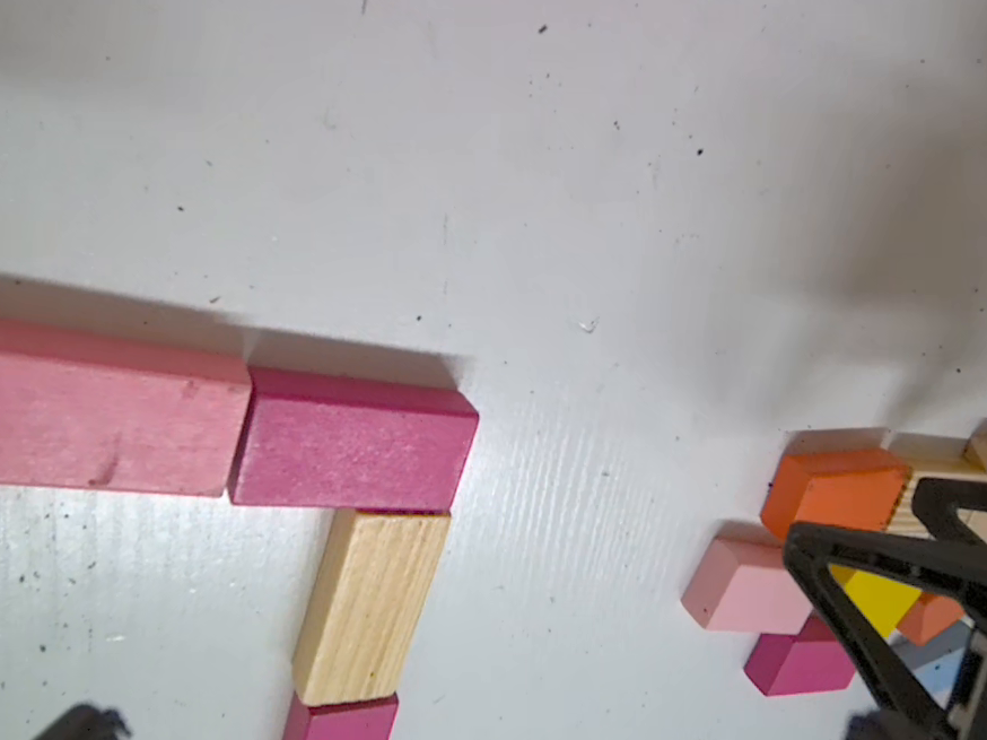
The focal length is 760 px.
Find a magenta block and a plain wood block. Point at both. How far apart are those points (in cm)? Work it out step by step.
Magenta block: at (344, 441), depth ≈ 18.7 cm
Plain wood block: at (382, 549), depth ≈ 20.6 cm
Gap across the image ≈ 3.1 cm
Depth gap = 20.6 - 18.7 = 1.9 cm
Distance = √(gap across the image² + depth gap²) = √(3.1² + 1.9²) = 3.6 cm
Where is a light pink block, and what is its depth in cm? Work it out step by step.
Location: (743, 591)
Edge pixels: (745, 632), (750, 543)
Size in the image = √((750 - 745)² + (632 - 543)²) = 89 px
True size ≈ 3.4 cm
Depth = focal length × true size / size in the image = 760 × 3.4 / 89 = 29.0 cm
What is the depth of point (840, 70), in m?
0.233
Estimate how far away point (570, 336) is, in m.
0.225
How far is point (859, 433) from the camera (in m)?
0.310
